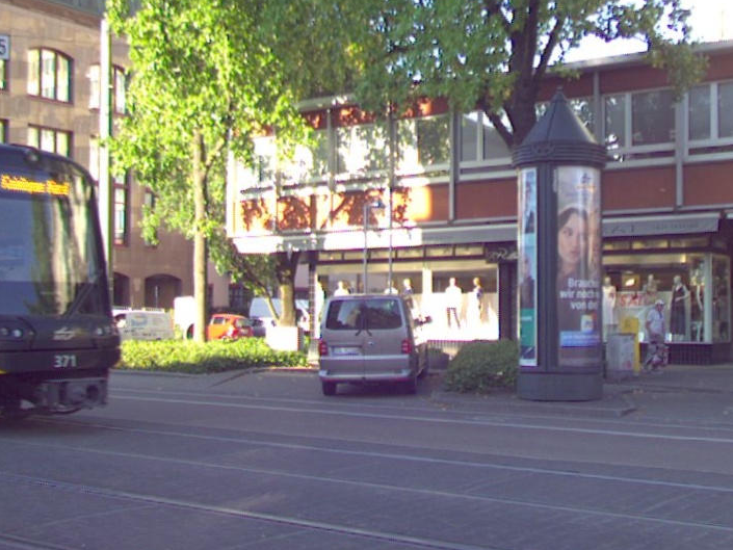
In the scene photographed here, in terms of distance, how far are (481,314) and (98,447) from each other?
2242 centimetres

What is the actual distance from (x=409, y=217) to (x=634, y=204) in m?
7.00

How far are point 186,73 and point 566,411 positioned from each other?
1692cm

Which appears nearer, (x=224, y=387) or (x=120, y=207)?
(x=120, y=207)

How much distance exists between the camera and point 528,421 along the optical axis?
1582cm

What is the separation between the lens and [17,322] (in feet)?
36.8

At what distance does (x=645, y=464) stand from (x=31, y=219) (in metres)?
8.29

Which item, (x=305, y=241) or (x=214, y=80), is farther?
(x=305, y=241)

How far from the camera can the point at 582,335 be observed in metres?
17.7

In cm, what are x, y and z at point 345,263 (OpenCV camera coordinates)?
(-67, -37, 3458)

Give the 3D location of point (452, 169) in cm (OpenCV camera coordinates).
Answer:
(252, -297, 3009)

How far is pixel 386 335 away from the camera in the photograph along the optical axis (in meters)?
19.4

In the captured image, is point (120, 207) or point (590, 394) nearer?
point (120, 207)

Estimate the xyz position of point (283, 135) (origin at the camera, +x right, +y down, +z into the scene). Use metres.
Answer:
(-2.33, -3.84, 29.47)

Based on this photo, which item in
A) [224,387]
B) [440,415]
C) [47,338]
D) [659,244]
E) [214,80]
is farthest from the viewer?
[214,80]

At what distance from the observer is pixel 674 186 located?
26284 millimetres

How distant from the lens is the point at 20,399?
1154 cm

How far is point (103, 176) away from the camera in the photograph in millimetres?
12766

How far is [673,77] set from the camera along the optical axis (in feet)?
86.5

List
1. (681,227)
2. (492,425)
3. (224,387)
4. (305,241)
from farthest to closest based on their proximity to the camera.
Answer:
(305,241), (681,227), (224,387), (492,425)

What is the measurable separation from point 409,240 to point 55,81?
90.6 feet

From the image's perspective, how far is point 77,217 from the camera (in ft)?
45.6

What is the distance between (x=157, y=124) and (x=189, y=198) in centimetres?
309
